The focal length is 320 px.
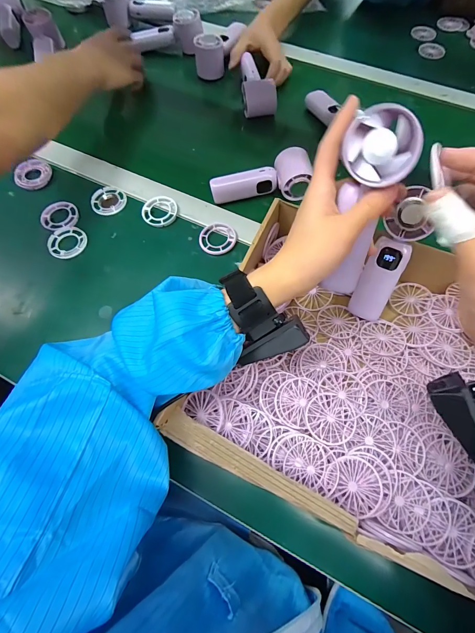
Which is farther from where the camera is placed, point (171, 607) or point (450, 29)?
point (450, 29)

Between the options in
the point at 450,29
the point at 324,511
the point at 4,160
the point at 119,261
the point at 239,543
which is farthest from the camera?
the point at 450,29

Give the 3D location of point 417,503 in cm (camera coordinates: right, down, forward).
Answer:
(16.6, 17.1, 28.6)

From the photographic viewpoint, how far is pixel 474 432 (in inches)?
8.98

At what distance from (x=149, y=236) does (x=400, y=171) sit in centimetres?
35.4

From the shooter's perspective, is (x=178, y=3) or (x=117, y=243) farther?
(x=178, y=3)

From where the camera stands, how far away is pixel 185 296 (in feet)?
0.875

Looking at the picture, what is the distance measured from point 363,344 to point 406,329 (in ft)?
0.191

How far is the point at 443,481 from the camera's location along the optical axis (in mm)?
299

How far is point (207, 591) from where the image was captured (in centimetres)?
24.5

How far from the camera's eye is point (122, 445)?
10.31 inches

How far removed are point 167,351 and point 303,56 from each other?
687mm

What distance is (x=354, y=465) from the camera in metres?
0.298

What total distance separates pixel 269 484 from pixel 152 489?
0.318ft

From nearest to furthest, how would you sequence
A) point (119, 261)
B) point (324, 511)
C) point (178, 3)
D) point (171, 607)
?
point (171, 607) < point (324, 511) < point (119, 261) < point (178, 3)

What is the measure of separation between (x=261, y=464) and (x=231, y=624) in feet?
0.347

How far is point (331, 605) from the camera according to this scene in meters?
0.301

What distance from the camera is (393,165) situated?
236 mm

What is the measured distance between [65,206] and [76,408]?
1.239ft

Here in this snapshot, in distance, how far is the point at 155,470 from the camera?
26.5cm

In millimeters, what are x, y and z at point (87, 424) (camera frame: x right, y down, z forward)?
(-113, 82, 257)

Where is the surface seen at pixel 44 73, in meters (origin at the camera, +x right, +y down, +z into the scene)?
(-0.248, -0.317, 0.420)

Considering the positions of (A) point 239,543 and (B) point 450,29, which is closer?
(A) point 239,543
